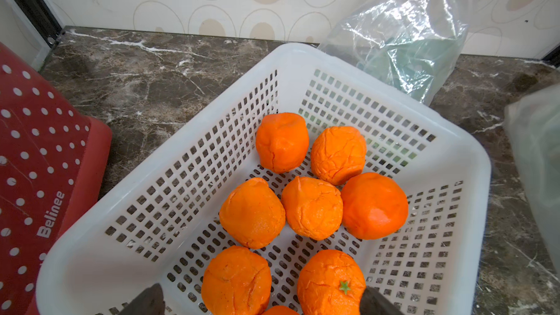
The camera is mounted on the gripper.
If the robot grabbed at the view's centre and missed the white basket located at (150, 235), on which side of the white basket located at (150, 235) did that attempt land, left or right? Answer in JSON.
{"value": "right"}
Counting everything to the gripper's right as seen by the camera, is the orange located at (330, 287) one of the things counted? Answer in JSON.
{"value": "yes"}
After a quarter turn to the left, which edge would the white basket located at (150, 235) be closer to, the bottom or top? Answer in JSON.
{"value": "bottom"}
